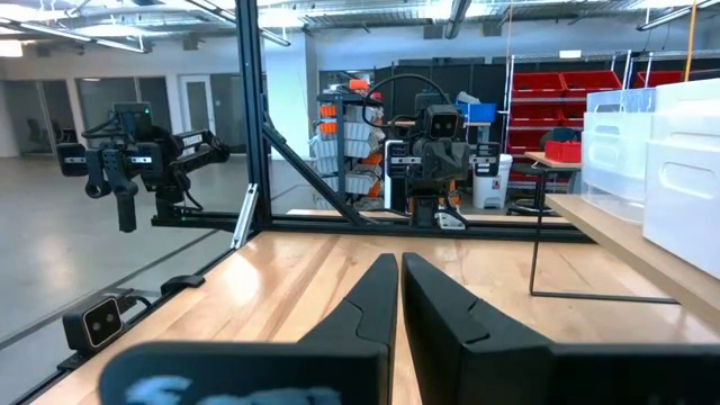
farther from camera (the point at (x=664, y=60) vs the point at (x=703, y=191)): The point at (x=664, y=60).
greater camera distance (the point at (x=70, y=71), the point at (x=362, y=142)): The point at (x=70, y=71).
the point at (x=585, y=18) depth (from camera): 4.19 m.
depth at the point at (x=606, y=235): 0.32 m.
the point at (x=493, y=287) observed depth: 0.54 m.
